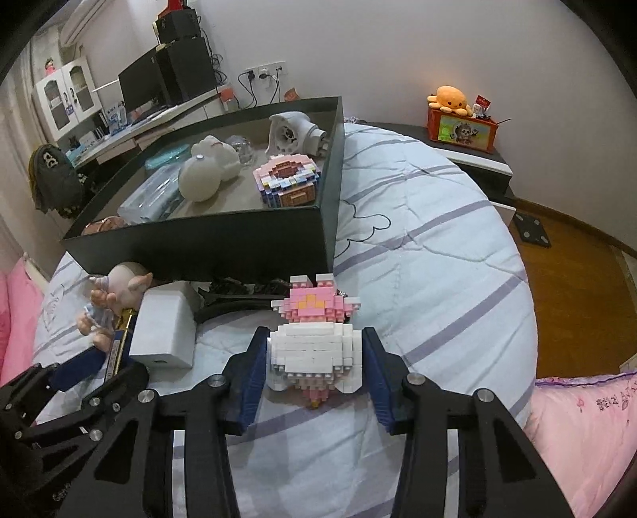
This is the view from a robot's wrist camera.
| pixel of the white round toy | (x=203, y=175) |
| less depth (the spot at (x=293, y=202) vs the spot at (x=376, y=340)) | spot at (x=376, y=340) |
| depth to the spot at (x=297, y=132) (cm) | 22.6 |
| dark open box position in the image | (x=207, y=239) |
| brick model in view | yep |
